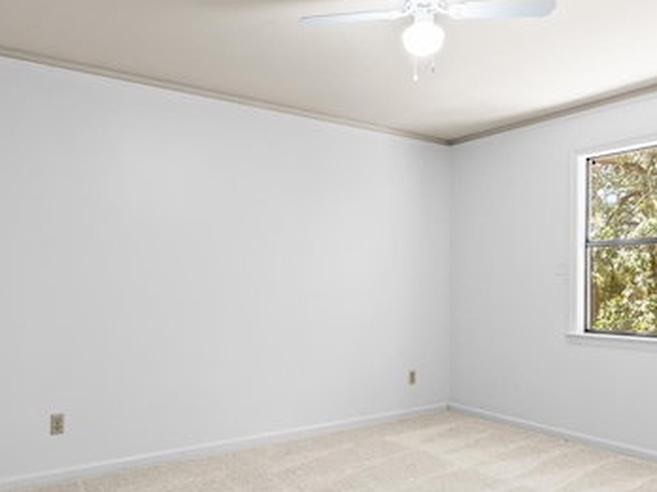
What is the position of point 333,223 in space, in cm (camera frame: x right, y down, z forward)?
(4, -16, 437)

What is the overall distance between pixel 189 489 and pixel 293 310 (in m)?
1.46

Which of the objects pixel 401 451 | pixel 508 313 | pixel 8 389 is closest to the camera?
pixel 8 389

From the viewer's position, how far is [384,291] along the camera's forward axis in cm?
462

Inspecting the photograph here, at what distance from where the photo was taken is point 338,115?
4.34 m

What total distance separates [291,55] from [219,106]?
0.87 meters

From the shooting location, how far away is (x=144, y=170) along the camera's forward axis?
11.7ft

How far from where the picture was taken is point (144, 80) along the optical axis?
140 inches

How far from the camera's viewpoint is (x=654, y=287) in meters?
3.81

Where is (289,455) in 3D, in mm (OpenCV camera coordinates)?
(-253, 1375, 3681)

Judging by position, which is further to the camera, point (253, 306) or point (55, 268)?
point (253, 306)

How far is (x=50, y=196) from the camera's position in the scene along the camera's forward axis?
3241 millimetres

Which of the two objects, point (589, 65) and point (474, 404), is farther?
point (474, 404)

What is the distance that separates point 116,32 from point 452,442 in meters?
3.28

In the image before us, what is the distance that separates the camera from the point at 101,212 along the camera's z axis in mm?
3391

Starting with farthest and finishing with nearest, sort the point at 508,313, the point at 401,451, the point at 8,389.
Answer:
1. the point at 508,313
2. the point at 401,451
3. the point at 8,389

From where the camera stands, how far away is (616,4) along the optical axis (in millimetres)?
2580

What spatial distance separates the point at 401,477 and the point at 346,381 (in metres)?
1.17

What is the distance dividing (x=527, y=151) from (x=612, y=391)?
1854 millimetres

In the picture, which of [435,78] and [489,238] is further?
[489,238]

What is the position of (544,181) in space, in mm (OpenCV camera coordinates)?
(1609, -468, 4314)

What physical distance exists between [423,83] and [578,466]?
2549 millimetres

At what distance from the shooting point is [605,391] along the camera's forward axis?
3841mm
